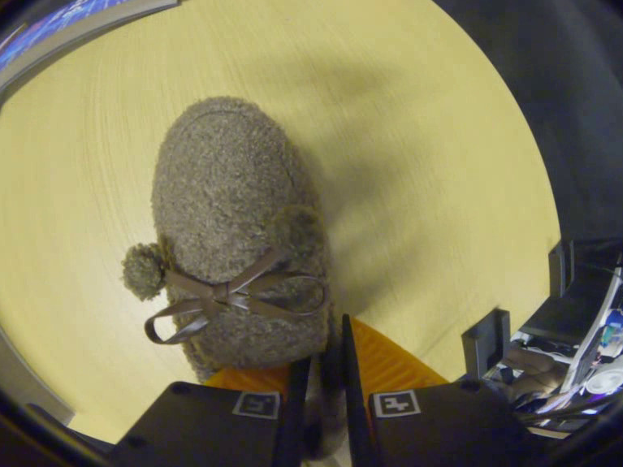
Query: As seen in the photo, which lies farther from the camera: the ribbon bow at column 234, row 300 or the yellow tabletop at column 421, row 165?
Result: The yellow tabletop is deeper.
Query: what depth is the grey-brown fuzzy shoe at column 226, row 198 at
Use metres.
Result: 0.094 m, roughly.
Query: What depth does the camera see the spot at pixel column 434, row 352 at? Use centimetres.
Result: Roughly 19.1 cm from the viewpoint.
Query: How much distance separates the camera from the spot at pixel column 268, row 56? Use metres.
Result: Somewhere near 0.165 m.
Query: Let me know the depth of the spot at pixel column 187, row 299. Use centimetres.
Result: 9.0 cm from the camera.
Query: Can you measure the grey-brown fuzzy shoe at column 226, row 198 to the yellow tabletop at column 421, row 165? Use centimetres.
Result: ~15.6 cm
